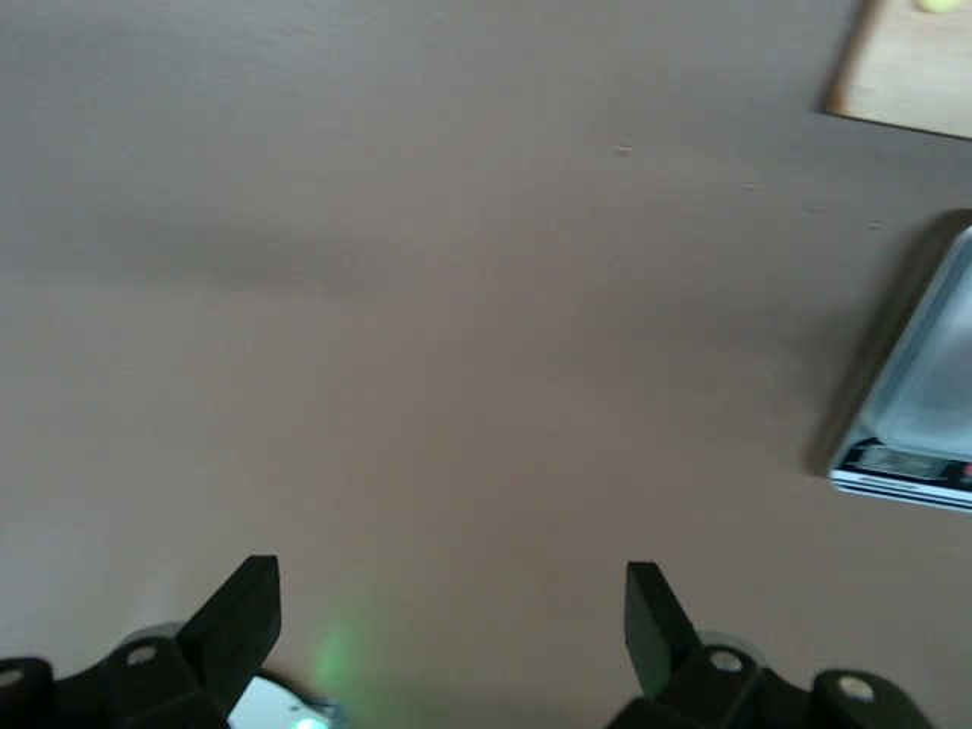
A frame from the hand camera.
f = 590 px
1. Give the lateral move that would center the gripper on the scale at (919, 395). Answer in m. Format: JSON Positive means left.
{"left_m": -0.277}
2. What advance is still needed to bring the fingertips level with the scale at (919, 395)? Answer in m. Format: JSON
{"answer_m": 0.203}
